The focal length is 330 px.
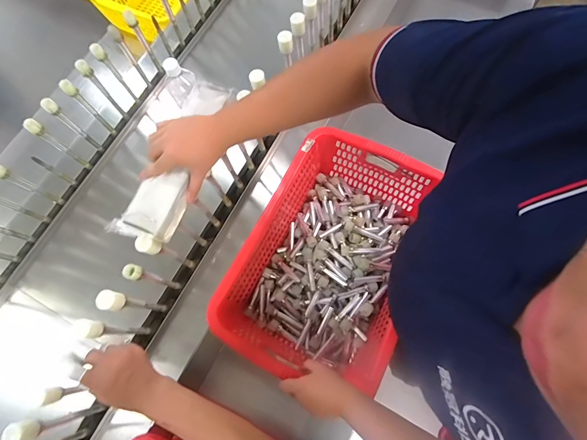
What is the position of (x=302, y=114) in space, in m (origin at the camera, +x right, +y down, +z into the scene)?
(0.013, -0.150, 0.476)

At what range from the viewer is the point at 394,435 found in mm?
512

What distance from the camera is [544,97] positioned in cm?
23.1

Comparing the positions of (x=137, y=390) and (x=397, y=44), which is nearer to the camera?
(x=397, y=44)

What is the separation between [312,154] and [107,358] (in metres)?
0.55

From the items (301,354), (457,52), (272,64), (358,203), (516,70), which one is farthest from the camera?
(272,64)

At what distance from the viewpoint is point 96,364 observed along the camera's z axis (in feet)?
1.53

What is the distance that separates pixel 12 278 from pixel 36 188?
0.21m

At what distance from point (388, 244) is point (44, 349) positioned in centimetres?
97.2

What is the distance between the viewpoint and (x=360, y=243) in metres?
0.79

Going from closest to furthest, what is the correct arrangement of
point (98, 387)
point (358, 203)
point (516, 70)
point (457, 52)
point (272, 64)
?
point (516, 70)
point (457, 52)
point (98, 387)
point (358, 203)
point (272, 64)

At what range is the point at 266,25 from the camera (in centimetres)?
108.6

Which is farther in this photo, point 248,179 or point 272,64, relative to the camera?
point 272,64

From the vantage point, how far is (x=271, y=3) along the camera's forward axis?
108.1 cm

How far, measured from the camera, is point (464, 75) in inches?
12.22

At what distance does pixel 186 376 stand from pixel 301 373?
362 mm

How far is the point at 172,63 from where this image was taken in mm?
655

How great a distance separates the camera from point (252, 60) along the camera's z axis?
3.439ft

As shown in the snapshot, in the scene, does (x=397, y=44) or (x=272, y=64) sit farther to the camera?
(x=272, y=64)

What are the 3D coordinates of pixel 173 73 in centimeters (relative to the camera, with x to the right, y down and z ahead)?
(-23.6, -29.0, 66.0)

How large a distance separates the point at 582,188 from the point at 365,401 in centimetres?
47.5

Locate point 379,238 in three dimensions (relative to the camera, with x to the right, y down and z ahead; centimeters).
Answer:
(20.1, 4.3, 78.1)

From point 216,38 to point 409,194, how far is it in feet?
2.19
